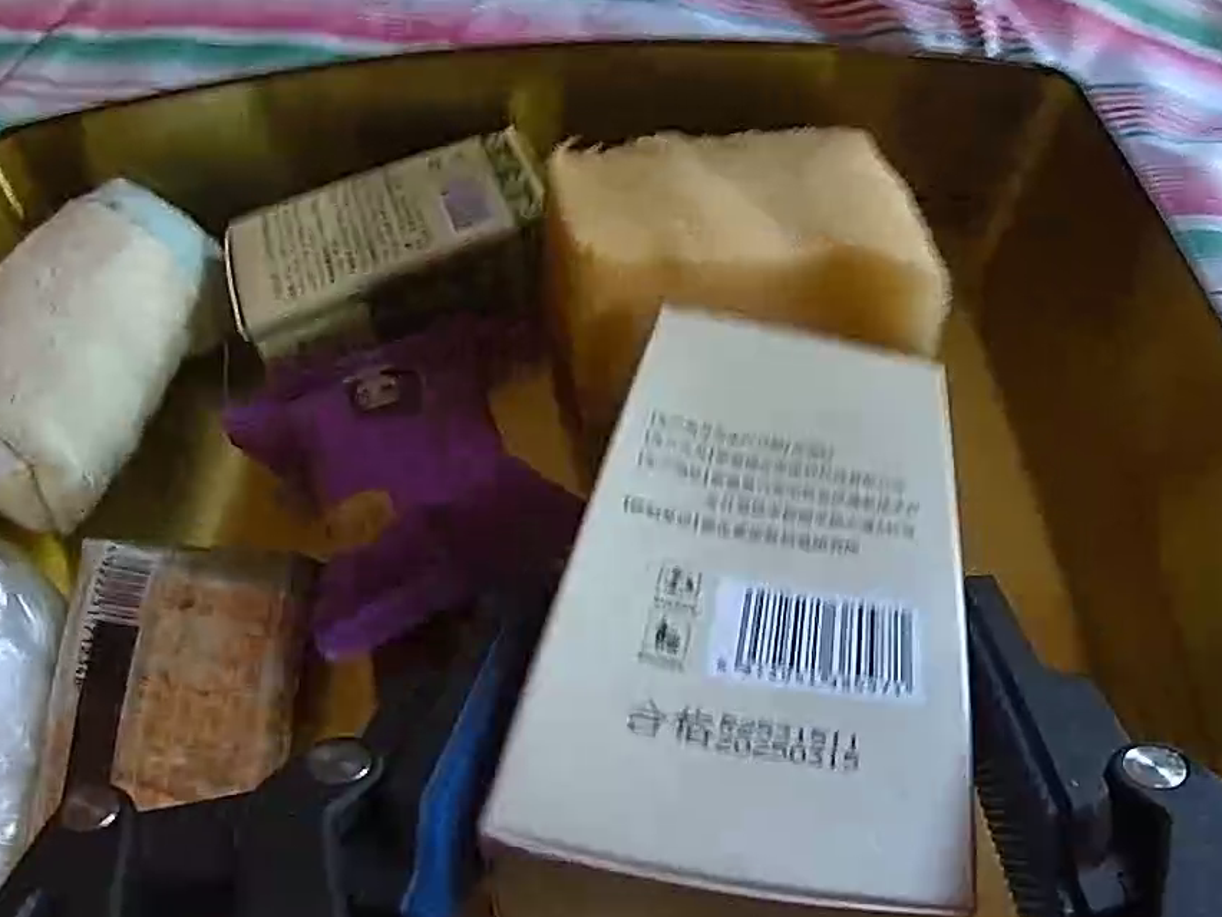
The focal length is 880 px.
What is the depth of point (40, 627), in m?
0.12
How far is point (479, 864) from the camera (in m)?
0.08
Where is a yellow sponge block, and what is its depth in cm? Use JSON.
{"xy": [806, 231], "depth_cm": 16.0}
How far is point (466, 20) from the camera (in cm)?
26.3
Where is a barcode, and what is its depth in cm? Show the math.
Position in the image: (783, 640)
Edges: (714, 627), (919, 655)
Span in pixels = √((919 - 714)² + (655 - 627)²) = 207 px
Physical span ≈ 2.3 cm
Depth = focal length · physical span / span in pixels = 880 · 2.3 / 207 = 9.8 cm
